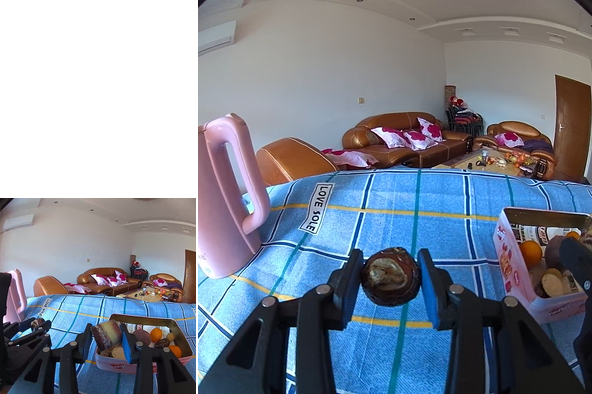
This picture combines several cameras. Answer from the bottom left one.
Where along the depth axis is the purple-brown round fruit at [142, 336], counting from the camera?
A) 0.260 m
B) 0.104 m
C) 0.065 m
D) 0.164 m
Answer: D) 0.164 m
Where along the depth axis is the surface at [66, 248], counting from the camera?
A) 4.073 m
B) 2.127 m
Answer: B) 2.127 m
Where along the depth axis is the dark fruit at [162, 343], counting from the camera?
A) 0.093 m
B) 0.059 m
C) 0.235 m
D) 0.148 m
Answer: D) 0.148 m
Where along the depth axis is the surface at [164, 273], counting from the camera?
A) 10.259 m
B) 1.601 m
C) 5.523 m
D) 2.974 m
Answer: D) 2.974 m
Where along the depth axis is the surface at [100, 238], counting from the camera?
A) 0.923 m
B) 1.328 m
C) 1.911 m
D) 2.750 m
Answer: D) 2.750 m
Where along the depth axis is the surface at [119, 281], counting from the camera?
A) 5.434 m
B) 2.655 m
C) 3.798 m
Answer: B) 2.655 m
